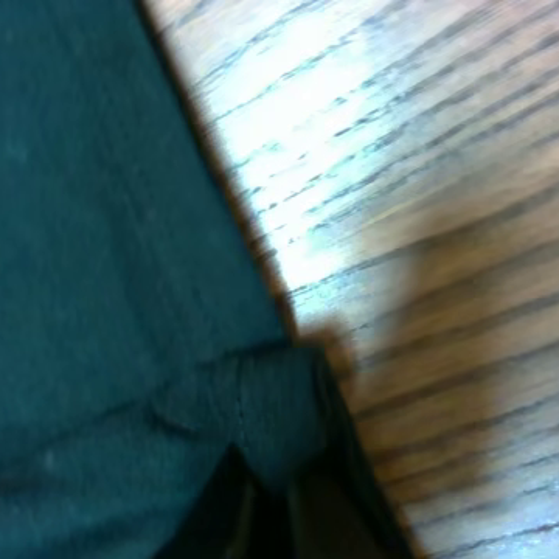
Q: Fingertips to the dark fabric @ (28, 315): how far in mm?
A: about 60mm
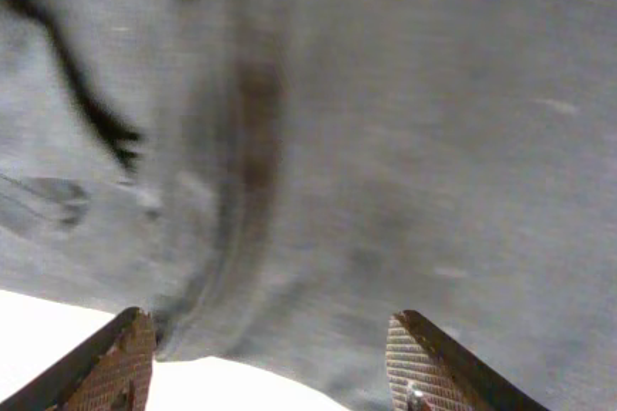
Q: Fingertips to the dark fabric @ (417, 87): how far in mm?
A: about 88mm
